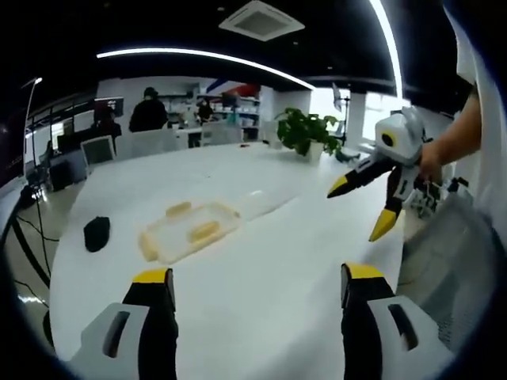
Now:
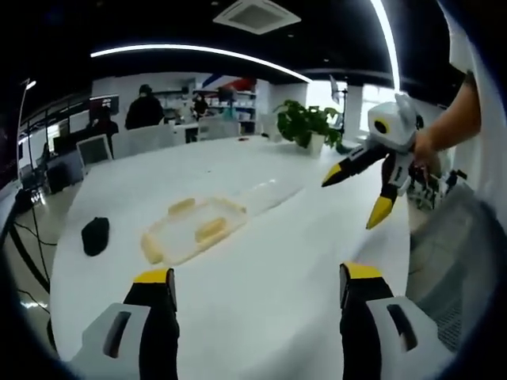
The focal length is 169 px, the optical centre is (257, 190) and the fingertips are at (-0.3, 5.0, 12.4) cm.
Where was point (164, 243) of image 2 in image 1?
[160, 242]
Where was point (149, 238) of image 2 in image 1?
[146, 237]
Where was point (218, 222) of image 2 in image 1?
[211, 225]
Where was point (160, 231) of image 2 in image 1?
[157, 231]
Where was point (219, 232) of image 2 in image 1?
[211, 234]
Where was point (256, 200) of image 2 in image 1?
[250, 206]
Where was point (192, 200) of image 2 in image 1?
[188, 204]
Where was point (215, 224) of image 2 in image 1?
[209, 227]
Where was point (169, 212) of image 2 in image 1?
[167, 214]
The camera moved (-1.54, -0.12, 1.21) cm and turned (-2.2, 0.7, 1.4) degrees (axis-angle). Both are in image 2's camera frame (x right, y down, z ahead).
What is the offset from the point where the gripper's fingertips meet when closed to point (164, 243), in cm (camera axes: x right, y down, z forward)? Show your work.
Match in image 1: (160, 242)
Lens distortion: too large to triangulate
Depth ~ 23.3 cm
Right of the camera ~ -15.2 cm
Down from the camera ~ 8.7 cm
From the fingertips = (right, down, depth) - fingertips = (-15.2, 8.7, 23.3) - (-0.3, 5.0, 12.4) = (-14.9, 3.7, 10.9) cm
Between the fingers? no
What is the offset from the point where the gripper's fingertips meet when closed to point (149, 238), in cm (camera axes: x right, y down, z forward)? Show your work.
Match in image 1: (146, 237)
Lens distortion: too large to triangulate
Depth ~ 23.5 cm
Right of the camera ~ -18.5 cm
Down from the camera ~ 8.3 cm
From the fingertips = (right, down, depth) - fingertips = (-18.5, 8.3, 23.5) - (-0.3, 5.0, 12.4) = (-18.2, 3.3, 11.1) cm
Between the fingers? no
